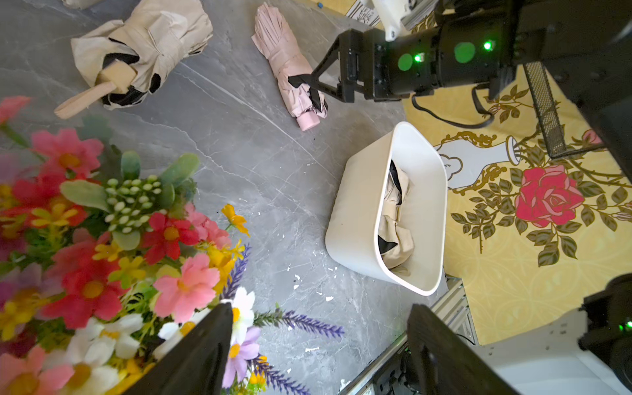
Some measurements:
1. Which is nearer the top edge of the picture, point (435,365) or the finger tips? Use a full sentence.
The finger tips are closer to the top edge than point (435,365).
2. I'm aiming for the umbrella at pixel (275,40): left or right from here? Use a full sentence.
Relative to the end effector, the umbrella at pixel (275,40) falls on the left.
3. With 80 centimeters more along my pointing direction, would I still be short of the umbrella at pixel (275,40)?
No.
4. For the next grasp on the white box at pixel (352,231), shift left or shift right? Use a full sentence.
To center on the white box, the arm must translate right.
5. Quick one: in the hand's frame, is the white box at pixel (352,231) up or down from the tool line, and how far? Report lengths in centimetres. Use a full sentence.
In the gripper's own frame, the vertical correction needed to align with the white box at pixel (352,231) is 11.2 centimeters down.
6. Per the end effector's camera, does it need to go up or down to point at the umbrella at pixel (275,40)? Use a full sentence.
For the jaws to point directly at the umbrella at pixel (275,40), the camera frame direction is up.
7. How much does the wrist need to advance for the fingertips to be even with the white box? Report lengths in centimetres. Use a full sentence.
The fingertips would draw even with the white box after a forward move of 20.8 centimeters.
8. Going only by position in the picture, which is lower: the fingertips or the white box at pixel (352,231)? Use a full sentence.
In the picture, the fingertips appear lower than the white box at pixel (352,231).
